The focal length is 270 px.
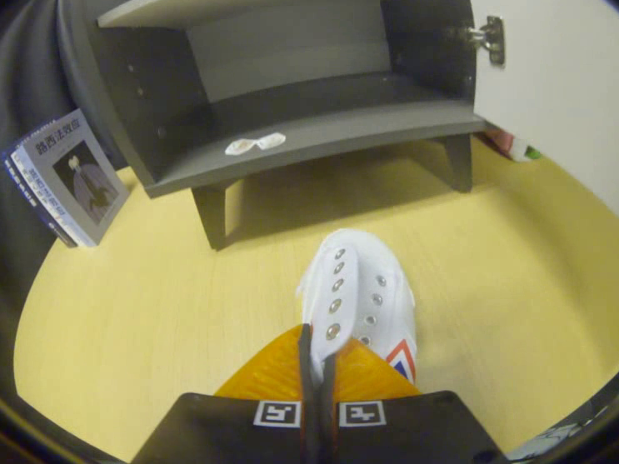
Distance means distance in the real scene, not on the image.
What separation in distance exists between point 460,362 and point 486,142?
1.301 ft

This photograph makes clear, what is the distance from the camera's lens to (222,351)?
216mm

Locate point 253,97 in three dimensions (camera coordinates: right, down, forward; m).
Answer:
(-0.086, -0.231, 0.358)

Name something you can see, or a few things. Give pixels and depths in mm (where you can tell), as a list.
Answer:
- white shoe (362, 291)
- metal hinge (490, 40)
- grey shoe cabinet (279, 80): 387 mm
- small white packet (256, 143): 223 mm
- yellow floor (154, 311): 257 mm

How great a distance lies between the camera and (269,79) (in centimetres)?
38.3

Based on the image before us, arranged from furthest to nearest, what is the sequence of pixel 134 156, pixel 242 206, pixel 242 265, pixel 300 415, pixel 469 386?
1. pixel 242 206
2. pixel 242 265
3. pixel 134 156
4. pixel 469 386
5. pixel 300 415

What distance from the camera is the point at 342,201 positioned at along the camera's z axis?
12.31 inches

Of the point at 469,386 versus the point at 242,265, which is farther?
the point at 242,265

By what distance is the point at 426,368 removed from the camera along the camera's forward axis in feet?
0.559

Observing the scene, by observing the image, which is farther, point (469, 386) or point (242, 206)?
point (242, 206)

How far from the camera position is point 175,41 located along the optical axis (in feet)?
0.808

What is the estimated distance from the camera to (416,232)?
0.262 metres

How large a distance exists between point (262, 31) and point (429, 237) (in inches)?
16.60

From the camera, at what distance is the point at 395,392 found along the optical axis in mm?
82

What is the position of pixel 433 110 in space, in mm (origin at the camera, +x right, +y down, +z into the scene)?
(123, -139, 227)

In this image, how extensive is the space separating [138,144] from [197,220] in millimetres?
172

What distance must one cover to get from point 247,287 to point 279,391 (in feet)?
0.591

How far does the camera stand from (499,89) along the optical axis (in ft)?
0.539
